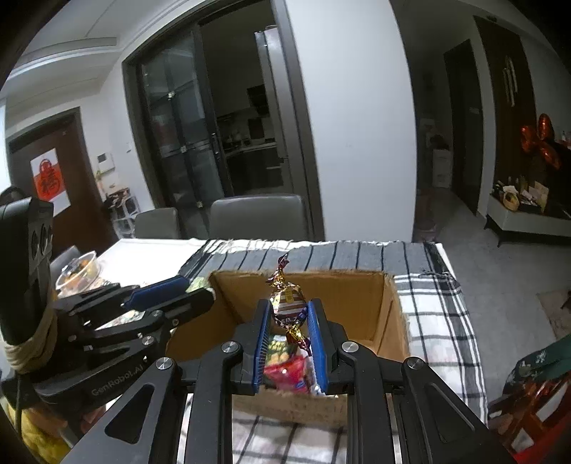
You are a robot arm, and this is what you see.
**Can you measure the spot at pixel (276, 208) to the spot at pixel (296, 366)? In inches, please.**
Just about 20 inches.

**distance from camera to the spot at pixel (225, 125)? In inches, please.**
It's roughly 135 inches from the lens.

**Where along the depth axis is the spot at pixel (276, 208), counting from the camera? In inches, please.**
Roughly 27 inches from the viewpoint.

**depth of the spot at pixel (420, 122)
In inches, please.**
99 inches or so.

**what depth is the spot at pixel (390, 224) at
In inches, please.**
51 inches from the camera.

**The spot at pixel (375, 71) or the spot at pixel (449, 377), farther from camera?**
Farther: the spot at pixel (375, 71)

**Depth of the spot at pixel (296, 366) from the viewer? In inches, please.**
The spot at pixel (296, 366) sits about 10 inches away.

